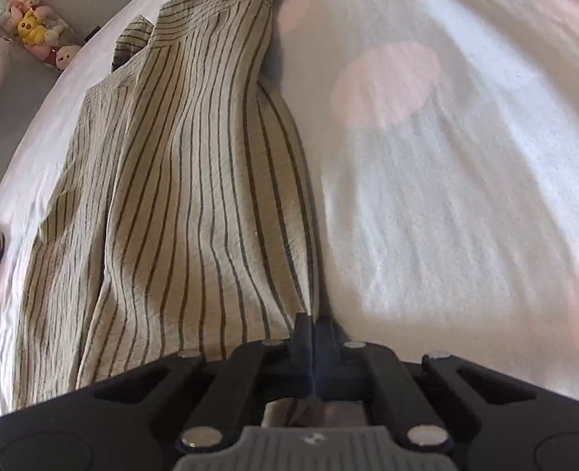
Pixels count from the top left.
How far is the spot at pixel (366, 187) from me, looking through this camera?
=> Its depth is about 0.186 meters.
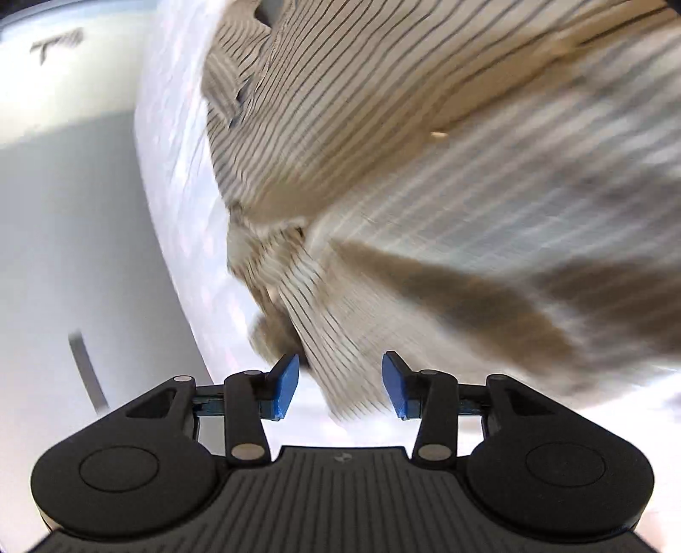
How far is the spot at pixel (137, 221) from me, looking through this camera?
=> Its depth is about 1.608 meters.
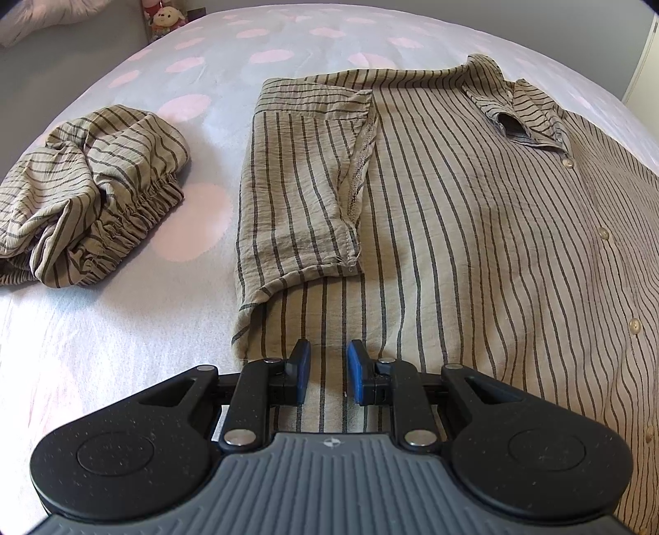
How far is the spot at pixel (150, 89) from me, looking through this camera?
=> Its depth is about 0.337 meters.
